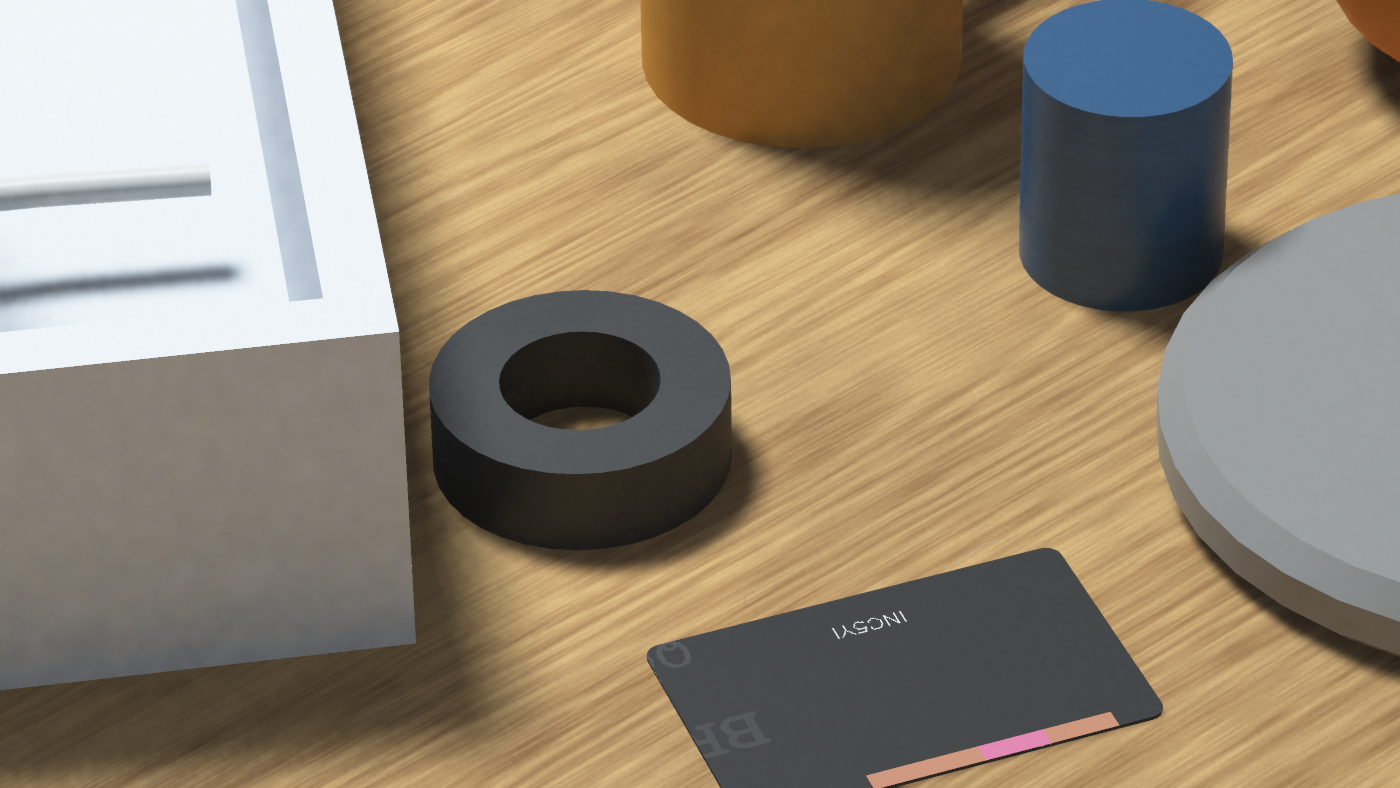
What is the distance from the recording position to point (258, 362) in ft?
3.632

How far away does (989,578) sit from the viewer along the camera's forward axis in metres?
1.166

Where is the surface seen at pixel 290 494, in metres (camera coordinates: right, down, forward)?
(-0.077, 0.019, 1.127)

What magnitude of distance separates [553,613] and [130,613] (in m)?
0.083

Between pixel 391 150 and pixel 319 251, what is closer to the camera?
pixel 319 251

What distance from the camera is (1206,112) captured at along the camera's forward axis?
121.2cm

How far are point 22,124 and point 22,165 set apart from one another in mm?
15

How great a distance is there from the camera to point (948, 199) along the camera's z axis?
1267mm

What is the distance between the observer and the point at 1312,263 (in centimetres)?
121.7

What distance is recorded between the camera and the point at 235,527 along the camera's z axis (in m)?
1.129

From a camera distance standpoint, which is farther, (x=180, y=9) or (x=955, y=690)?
(x=180, y=9)

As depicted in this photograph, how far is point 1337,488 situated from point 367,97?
0.833ft

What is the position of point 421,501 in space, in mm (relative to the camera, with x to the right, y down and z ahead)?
(-55, 21, 1188)

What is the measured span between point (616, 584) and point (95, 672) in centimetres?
10.3

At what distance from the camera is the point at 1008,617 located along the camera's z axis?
115.6cm

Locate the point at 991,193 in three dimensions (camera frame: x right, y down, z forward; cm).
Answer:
(6.2, -4.2, 126.8)

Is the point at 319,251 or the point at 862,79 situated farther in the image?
the point at 862,79

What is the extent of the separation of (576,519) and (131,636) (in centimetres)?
9.1

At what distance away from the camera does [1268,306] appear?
120.5 centimetres

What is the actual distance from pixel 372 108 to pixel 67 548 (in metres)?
0.198

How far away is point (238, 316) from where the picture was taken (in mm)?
1112
